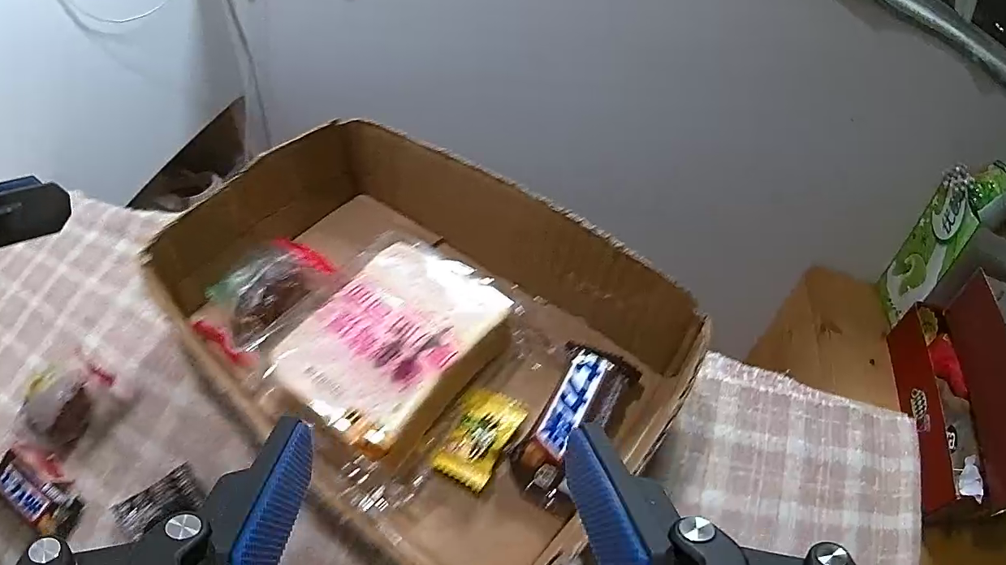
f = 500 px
The horizontal direction the small dark packet at (177,493) must move in the image to reach the yellow packet at (488,420) is right.
the depth move for the small dark packet at (177,493) to reach the shallow cardboard box at (348,182), relative to the camera, is farther
For the yellow packet at (488,420) to end up where the shallow cardboard box at (348,182) is, the camera-frame move is 8.5 centimetres left, 13.9 centimetres up and 11.7 centimetres forward.
Sliding the small dark packet at (177,493) over to the shallow cardboard box at (348,182) would move it in the image in this vertical direction: up.
